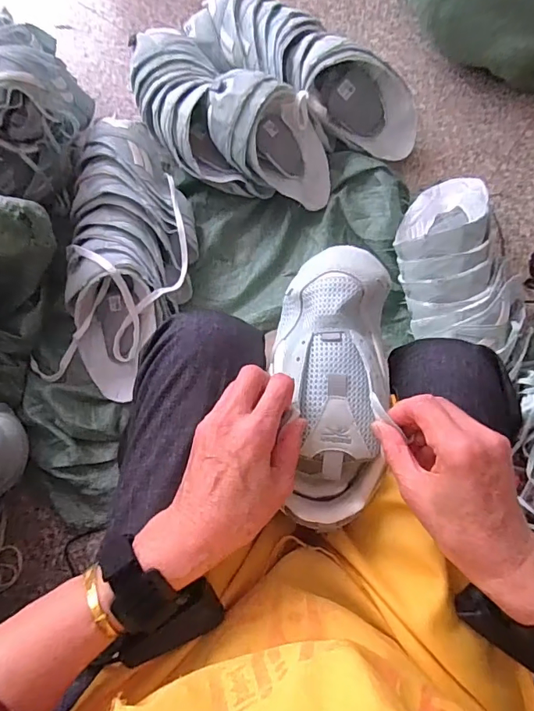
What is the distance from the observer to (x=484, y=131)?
0.969 meters

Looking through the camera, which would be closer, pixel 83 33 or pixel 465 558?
pixel 465 558

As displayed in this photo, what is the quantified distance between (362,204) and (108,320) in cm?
52.4

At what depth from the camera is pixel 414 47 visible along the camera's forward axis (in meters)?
1.026

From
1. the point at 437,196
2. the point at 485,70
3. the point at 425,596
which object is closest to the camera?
the point at 425,596

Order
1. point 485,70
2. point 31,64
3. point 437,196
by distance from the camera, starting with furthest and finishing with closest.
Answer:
point 485,70, point 437,196, point 31,64

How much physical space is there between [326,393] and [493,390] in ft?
0.507

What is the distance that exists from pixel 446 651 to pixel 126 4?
53.41 inches

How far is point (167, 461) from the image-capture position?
37.5 cm

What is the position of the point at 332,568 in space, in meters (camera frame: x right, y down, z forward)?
(0.055, 0.179, 0.383)

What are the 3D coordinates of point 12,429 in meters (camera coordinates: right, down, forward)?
(-0.394, 0.114, 0.706)

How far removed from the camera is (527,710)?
1.135 feet

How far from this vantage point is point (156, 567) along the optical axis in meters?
0.291

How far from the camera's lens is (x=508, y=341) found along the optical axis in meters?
0.721

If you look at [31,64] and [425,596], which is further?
[31,64]

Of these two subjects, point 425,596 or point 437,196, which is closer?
point 425,596

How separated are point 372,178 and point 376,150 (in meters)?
0.094

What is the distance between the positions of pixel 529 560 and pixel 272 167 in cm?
76.3

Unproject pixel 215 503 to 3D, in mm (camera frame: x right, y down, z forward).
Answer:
(-35, 101, 312)

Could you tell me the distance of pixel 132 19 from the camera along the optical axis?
3.476 ft

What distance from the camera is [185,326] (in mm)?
412

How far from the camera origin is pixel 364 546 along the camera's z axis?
0.395 m

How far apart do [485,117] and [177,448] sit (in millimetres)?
1005
